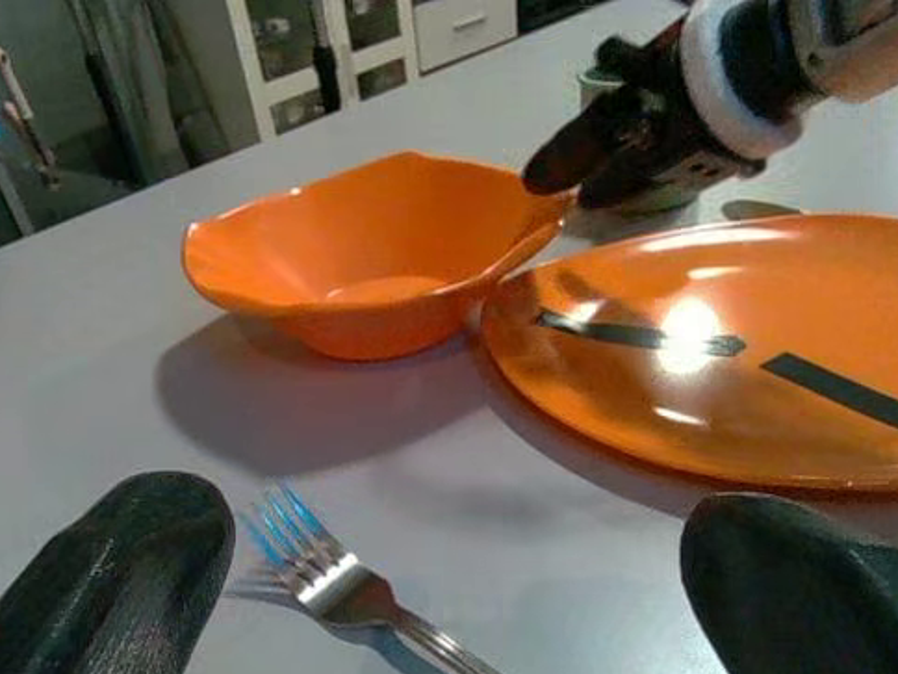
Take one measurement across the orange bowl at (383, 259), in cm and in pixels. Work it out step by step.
True size ≈ 16.8 cm
Edge pixels: (232, 310), (566, 199)
Size in the image = √((566 − 232)² + (310 − 199)²) = 352 px
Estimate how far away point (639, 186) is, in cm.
32.9
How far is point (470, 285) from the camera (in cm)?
33.4
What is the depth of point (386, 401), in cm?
34.4
